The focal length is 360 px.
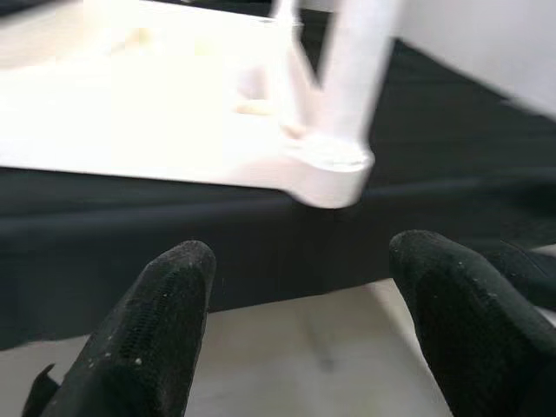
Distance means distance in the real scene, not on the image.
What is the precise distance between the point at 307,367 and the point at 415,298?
859 millimetres

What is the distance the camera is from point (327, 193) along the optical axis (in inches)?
10.15

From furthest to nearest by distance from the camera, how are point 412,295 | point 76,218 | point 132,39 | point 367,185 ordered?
point 132,39, point 367,185, point 76,218, point 412,295

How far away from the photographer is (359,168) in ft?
0.819

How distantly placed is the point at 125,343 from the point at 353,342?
0.944 meters

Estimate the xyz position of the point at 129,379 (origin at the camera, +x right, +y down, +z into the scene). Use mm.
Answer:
(-25, 28, 57)

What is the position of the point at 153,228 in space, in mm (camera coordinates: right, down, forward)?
(-82, 14, 226)

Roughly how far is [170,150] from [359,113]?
0.132m

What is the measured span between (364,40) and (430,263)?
6.92 inches

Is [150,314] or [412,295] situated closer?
[150,314]

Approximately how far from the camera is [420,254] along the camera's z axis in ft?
0.277

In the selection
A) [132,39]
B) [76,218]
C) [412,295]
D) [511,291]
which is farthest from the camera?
[132,39]

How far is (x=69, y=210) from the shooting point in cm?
21.7

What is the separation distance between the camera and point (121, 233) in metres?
0.220

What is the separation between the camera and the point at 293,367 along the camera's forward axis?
85.6cm

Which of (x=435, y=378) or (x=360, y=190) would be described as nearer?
(x=435, y=378)

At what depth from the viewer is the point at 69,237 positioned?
0.211 meters

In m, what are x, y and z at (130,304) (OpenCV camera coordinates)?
(-0.029, 0.018, 0.067)

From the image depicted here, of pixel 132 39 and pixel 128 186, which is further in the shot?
pixel 132 39

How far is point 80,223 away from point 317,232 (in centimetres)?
16.0

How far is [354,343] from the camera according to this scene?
919mm

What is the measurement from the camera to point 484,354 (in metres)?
0.063
